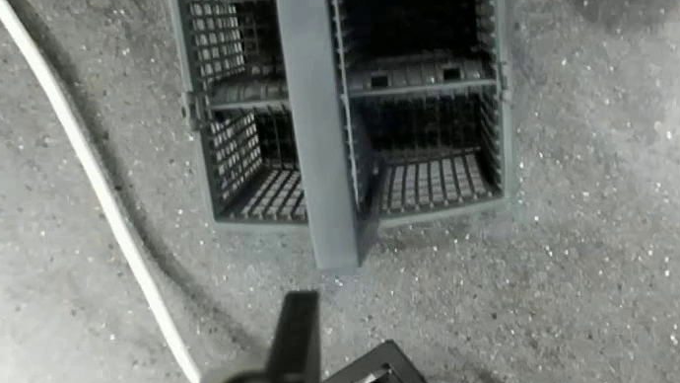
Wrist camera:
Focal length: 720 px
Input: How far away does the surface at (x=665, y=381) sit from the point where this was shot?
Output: 18.9 inches
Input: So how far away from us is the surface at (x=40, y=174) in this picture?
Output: 19.7 inches
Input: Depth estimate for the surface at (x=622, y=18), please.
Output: 17.1 inches
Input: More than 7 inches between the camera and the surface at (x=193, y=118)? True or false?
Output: true
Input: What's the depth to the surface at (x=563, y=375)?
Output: 19.2 inches
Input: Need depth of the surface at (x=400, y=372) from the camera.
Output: 19.5 inches
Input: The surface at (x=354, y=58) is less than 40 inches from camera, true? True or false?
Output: true
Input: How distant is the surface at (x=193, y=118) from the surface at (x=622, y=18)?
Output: 10.4 inches
